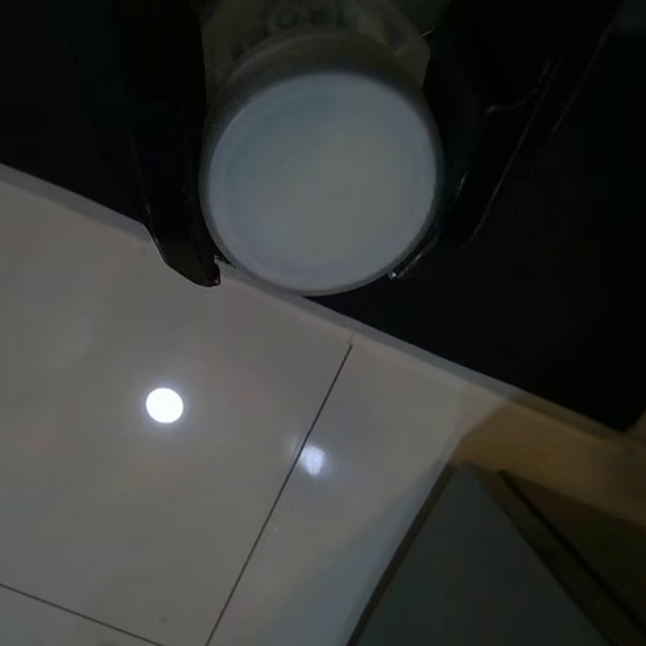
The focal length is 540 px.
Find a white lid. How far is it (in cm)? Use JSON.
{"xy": [321, 170], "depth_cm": 7.0}
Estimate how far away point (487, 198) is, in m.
0.074
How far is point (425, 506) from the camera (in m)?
0.818
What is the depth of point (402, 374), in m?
0.765
